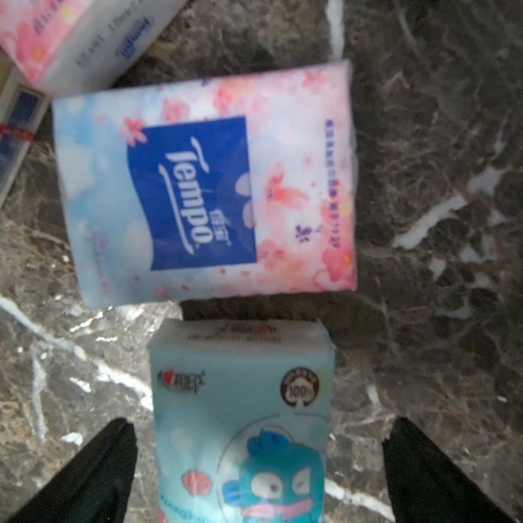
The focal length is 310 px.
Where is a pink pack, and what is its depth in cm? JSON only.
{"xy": [204, 181], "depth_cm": 7.6}
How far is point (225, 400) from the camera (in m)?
0.085
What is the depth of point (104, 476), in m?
0.075
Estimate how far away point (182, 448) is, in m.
0.088
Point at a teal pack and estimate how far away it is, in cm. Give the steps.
Location: (238, 375)
Edge pixels: (154, 421), (330, 421)
Size in pixels = 330 - 154 = 176 px
Physical size ≈ 4.9 cm
Distance = focal length · physical size / size in pixels = 310 · 4.9 / 176 = 8.6 cm
